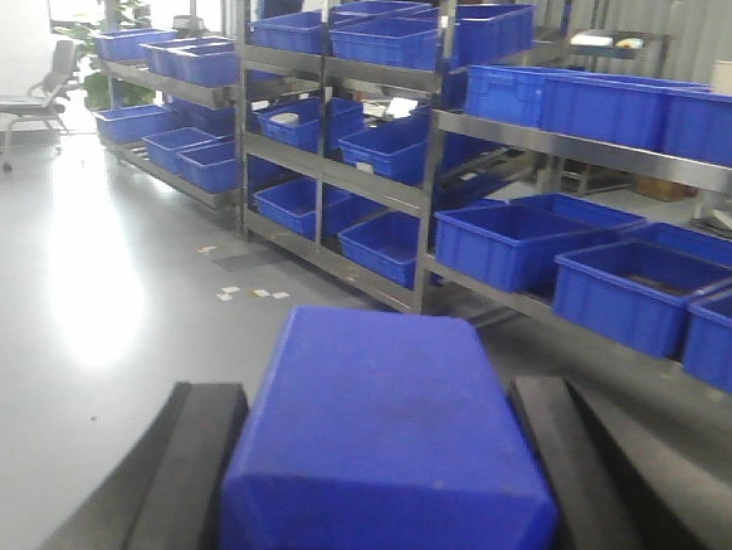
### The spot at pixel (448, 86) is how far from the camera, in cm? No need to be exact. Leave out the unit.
204

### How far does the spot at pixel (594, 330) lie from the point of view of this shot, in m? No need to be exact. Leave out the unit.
1.61

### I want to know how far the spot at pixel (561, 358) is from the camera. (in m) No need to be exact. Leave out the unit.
2.27

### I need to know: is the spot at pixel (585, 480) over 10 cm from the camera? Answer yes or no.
no

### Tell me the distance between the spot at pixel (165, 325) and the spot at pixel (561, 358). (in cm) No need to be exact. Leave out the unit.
148

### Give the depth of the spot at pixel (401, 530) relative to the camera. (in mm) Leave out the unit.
78

